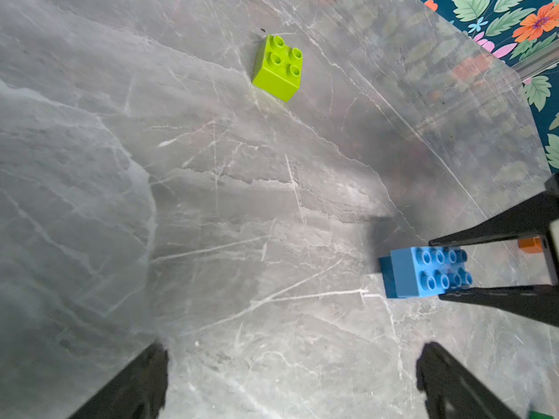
If the light-blue studded plastic brick near x=421, y=272 were pushed straight toward the lime brick near x=278, y=59, which way would it move from the camera's view, right or left? left
After giving the photo a quarter turn to the right, is the gripper above or below the light-blue studded plastic brick near x=421, y=272? above
